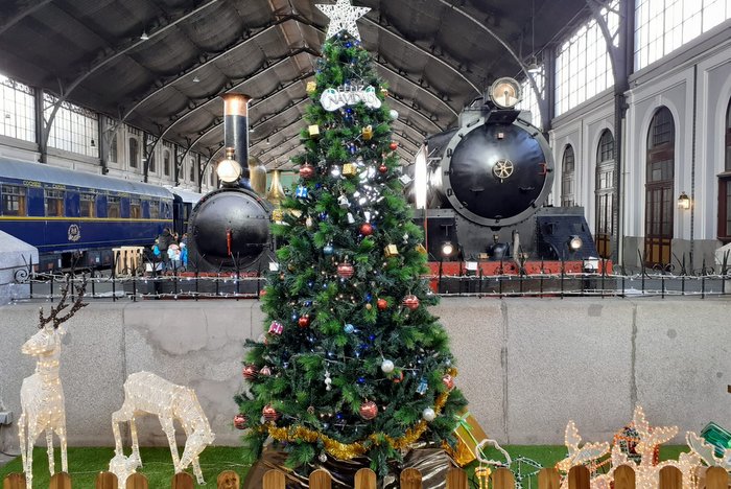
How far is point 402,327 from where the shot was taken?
11.2 ft

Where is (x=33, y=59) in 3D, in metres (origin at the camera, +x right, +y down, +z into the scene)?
(-11.81, -6.60, 19.44)

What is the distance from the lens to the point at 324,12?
3717 millimetres

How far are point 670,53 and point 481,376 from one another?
1311cm

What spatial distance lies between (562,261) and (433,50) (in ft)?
66.1

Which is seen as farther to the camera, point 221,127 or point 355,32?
point 221,127

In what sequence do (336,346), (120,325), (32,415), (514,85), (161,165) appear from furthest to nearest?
(161,165), (514,85), (120,325), (32,415), (336,346)

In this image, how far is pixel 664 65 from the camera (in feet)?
48.4

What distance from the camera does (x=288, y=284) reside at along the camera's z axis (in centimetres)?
348

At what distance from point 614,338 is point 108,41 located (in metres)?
21.4

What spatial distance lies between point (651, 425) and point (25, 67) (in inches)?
883

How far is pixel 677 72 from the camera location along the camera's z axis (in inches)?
560

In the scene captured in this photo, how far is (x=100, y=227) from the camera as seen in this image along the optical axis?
17.7m

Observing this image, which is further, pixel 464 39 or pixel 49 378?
pixel 464 39

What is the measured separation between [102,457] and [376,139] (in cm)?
394

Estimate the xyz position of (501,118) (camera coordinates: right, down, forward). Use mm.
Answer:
(1629, -1504, 6520)

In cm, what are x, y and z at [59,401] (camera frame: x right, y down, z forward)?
(-237, 122, 422)

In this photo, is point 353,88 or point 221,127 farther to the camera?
point 221,127

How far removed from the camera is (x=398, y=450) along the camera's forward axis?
11.2 feet

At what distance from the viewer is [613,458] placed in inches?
160

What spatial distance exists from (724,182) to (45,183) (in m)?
16.9

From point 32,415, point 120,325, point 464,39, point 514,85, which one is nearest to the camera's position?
point 32,415

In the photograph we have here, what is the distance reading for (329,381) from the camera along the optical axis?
10.8 feet
